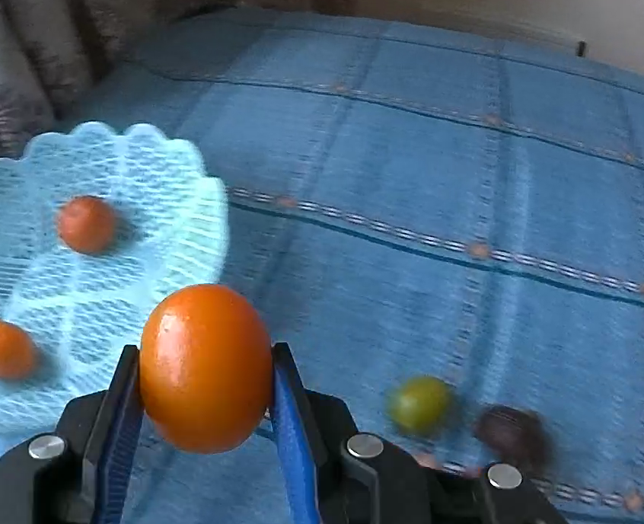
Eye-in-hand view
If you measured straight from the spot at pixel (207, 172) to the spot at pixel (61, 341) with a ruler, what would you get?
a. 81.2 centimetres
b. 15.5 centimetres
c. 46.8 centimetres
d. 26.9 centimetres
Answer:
b
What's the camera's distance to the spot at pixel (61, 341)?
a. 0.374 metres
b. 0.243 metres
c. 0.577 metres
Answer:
b
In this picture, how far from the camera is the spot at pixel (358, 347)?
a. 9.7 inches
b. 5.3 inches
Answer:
a
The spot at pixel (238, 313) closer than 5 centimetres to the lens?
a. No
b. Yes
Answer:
a
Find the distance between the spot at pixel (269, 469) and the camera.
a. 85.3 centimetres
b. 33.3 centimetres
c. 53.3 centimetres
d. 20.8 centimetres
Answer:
d
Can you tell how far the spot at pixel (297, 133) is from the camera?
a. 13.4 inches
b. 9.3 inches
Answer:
a
